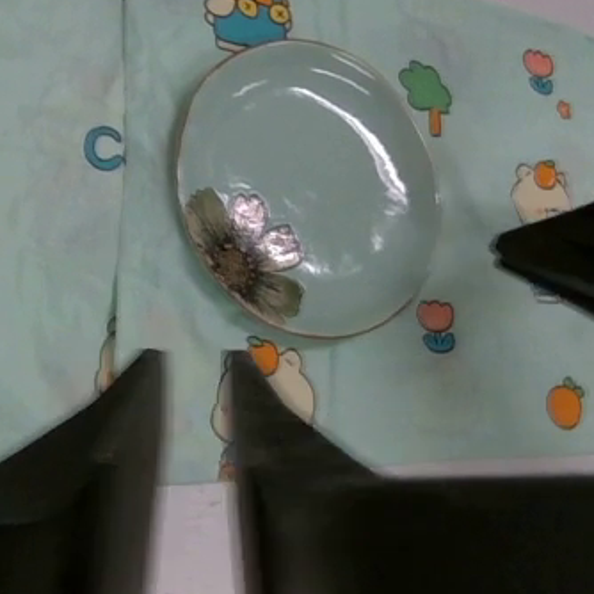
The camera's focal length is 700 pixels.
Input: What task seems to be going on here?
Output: Possibly reaching for a plate
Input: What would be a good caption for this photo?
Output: A glossy plate with a painted flower rests on a cartoon-print cloth in front of a robot gripper.
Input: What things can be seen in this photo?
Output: A pale green plate with a flower design, a light green cloth printed with cartoon pictures, a white surface, and dark gripper parts at the edges.
Input: Hey, is the plate seen at 308,187 within 25 inches of your fingertips right now? Return a boolean.
Output: true
